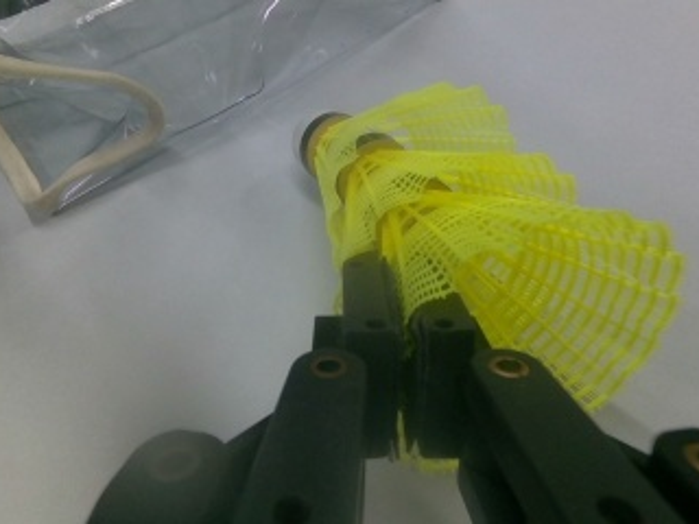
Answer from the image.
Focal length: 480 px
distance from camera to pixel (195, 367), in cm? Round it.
Around 15 cm
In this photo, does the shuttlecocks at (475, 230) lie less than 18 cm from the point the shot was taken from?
Yes
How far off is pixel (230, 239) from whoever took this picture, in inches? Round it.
Around 7 in
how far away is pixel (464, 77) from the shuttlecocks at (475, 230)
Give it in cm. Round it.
Around 14 cm
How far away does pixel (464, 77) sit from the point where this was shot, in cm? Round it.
Around 22 cm
